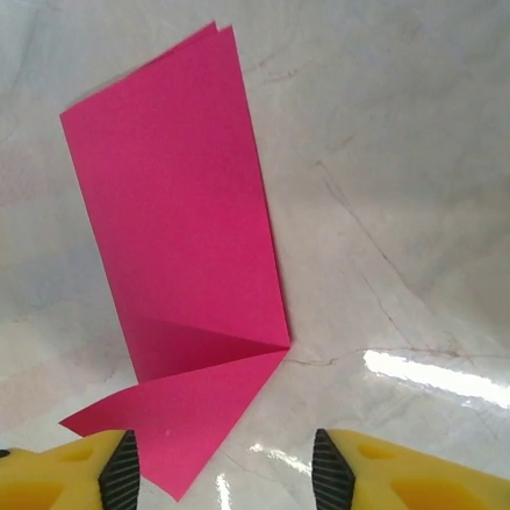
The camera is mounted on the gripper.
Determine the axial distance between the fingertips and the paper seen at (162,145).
About 0.095 metres
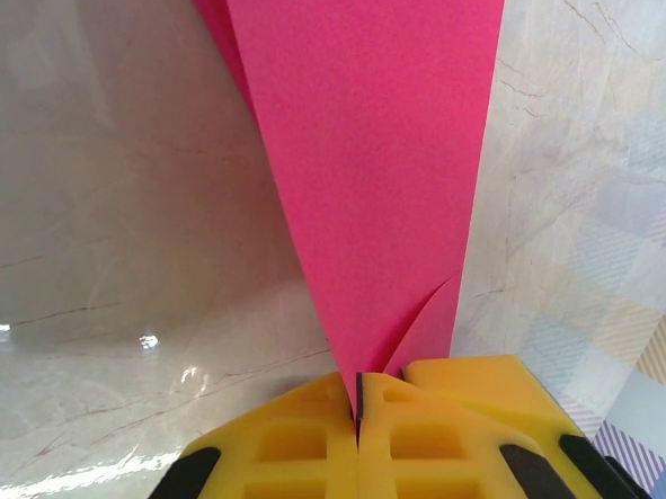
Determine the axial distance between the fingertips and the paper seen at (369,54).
About 0.034 metres
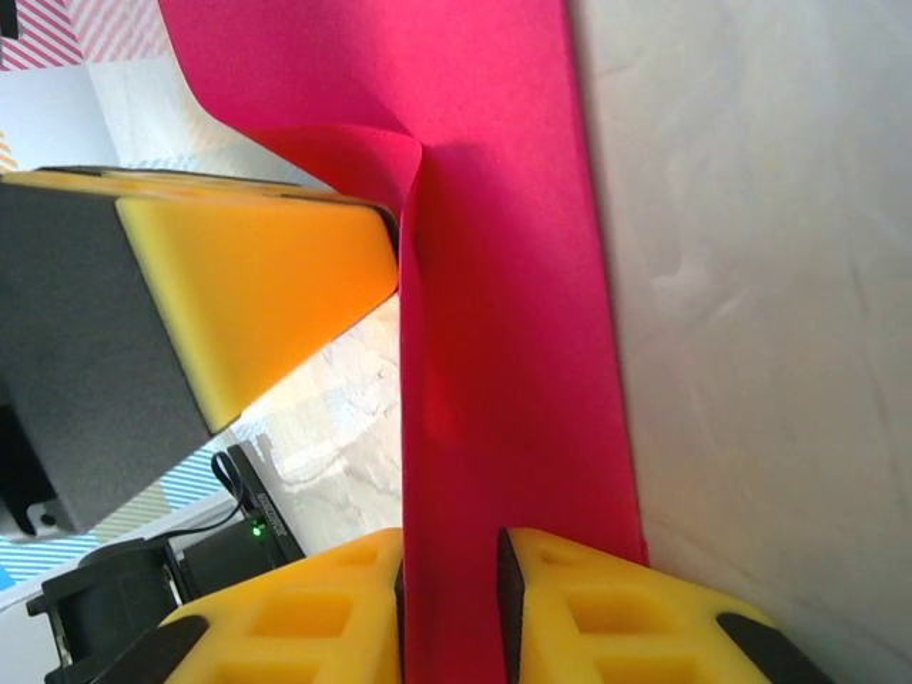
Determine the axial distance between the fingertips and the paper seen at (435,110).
About 0.019 metres
